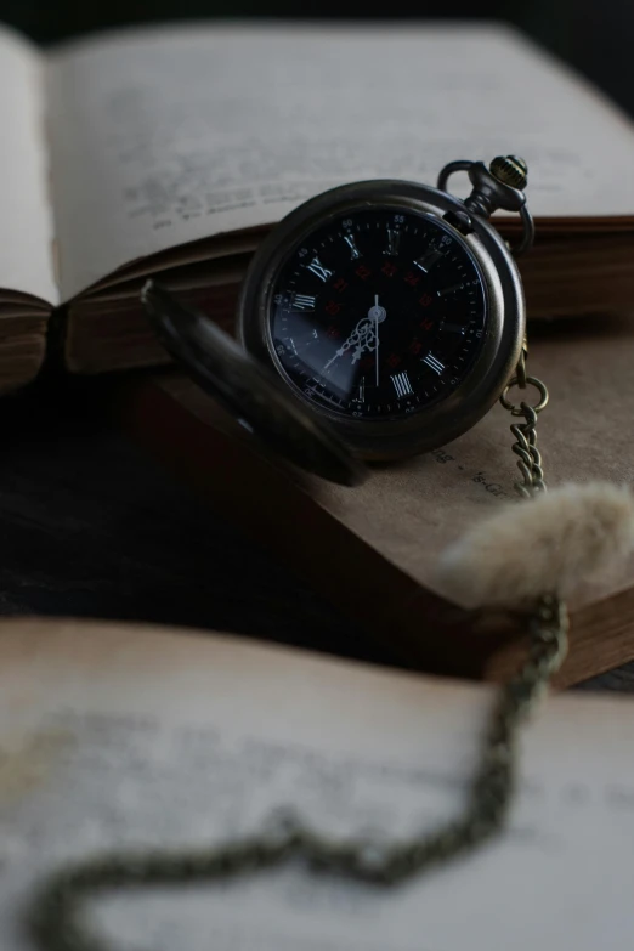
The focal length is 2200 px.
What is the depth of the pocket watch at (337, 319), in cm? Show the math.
Edge pixels: (163, 346), (526, 165)
Actual size: about 6.5 cm
Size in pixels = sqrt((526 - 163)^2 + (346 - 165)^2) = 406 px
Distance = focal length * actual size / size in pixels = 2200 * 6.5 / 406 = 35.2 cm
